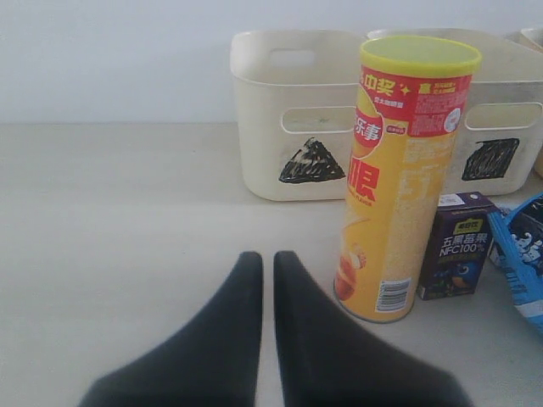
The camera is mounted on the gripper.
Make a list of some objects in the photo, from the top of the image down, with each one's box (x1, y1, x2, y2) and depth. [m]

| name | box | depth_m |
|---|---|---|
| beige plastic basket | [518, 28, 543, 177] | 0.593 |
| beige plastic basket | [368, 29, 543, 195] | 0.437 |
| beige plastic basket | [230, 31, 362, 200] | 0.399 |
| yellow chip canister | [334, 36, 482, 322] | 0.230 |
| black juice box | [417, 192, 497, 300] | 0.320 |
| blue snack bag | [489, 194, 543, 333] | 0.313 |

